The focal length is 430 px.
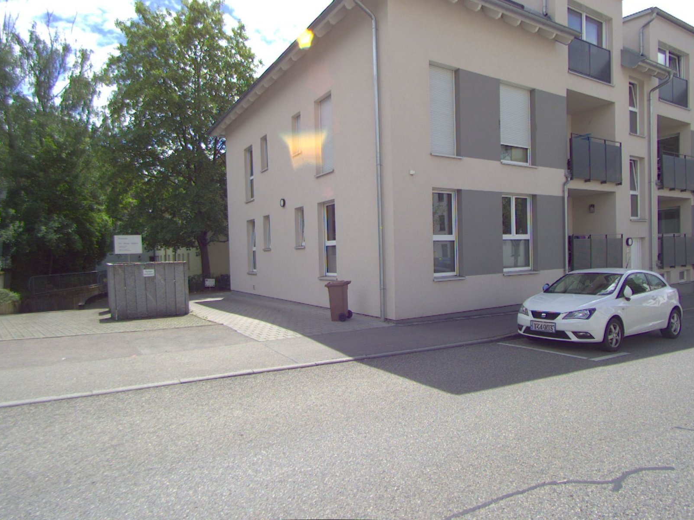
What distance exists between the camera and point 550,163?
13.0 m

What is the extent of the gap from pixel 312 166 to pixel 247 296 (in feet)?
19.5

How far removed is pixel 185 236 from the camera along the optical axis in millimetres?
25872

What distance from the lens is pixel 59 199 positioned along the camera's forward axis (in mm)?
25433

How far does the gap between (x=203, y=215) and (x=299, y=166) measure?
10.7 meters

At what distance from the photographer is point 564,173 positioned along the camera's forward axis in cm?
1323

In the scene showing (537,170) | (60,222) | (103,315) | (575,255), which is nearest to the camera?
(103,315)

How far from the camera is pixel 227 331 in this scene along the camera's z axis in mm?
8252

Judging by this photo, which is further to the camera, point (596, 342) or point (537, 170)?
point (537, 170)

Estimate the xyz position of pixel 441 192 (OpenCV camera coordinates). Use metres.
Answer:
(2.77, -1.90, 12.67)

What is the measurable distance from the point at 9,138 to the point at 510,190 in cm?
3038

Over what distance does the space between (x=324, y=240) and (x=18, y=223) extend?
18628 mm

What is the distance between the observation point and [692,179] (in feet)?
59.8

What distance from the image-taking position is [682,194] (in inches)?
708

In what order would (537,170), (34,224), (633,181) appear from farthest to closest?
(34,224) > (633,181) > (537,170)

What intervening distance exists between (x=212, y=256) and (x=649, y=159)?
82.6ft

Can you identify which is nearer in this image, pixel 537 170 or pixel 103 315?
pixel 103 315

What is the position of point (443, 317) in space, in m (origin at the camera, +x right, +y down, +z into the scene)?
(2.26, 1.32, 10.15)

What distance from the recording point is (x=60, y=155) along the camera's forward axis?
2490cm

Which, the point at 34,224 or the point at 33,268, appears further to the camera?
the point at 33,268

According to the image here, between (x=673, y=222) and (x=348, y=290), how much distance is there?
15.6 metres

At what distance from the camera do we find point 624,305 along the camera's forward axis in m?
8.02

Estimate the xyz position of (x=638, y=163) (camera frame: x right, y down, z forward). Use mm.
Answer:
(10578, -3377, 15935)
